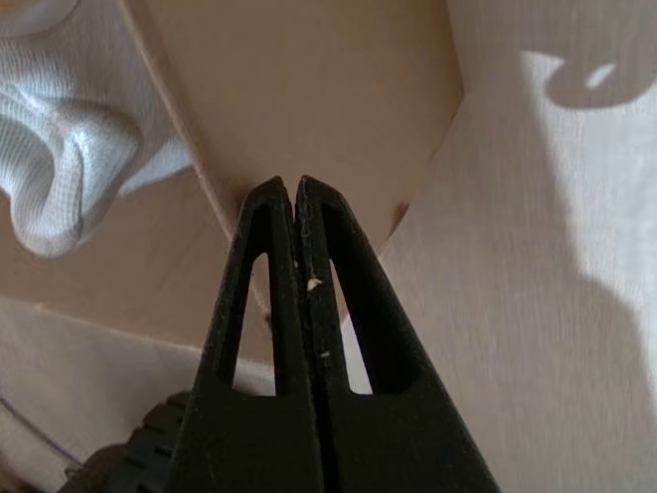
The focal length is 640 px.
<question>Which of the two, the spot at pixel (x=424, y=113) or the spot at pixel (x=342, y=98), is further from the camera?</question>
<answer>spot at pixel (x=424, y=113)</answer>
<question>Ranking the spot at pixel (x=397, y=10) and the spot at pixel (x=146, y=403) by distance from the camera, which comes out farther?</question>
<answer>spot at pixel (x=146, y=403)</answer>
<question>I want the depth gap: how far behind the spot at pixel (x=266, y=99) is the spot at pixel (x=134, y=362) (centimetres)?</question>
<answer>42.0</answer>
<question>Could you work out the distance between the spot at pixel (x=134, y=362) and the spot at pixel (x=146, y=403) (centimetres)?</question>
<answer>8.2</answer>
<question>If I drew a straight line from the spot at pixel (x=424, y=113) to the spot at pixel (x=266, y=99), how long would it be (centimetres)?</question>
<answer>8.4</answer>
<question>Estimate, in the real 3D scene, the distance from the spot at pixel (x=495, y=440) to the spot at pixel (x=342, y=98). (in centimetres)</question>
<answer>29.6</answer>
